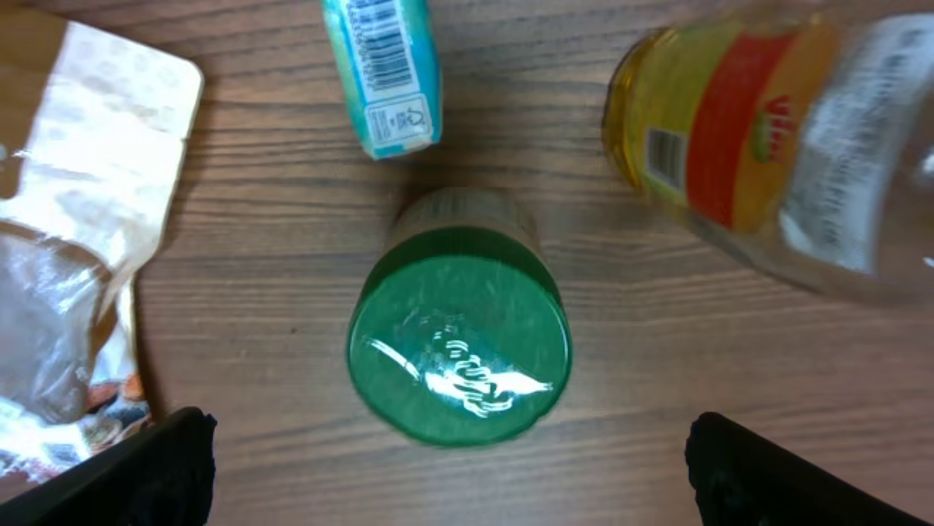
**Question:** If this photo were rotated 180 degrees, which would then sit nearer the bottom edge, the yellow bottle at (769, 122) or the lid?
**Answer:** The yellow bottle

**Question:** Suppose the picture is mirrored top-to-bottom. Is the yellow bottle at (769, 122) then to the left or right of the lid?
**Answer:** Right

**Question:** Which way do you tap the yellow bottle at (769, 122), right or left in this view, to open the gap between it and the lid?
**Answer:** Right

**Question:** A curtain is raised over the photo from its bottom edge. Which of the lid or the yellow bottle at (769, 122) gets covered first?
**Answer:** The lid

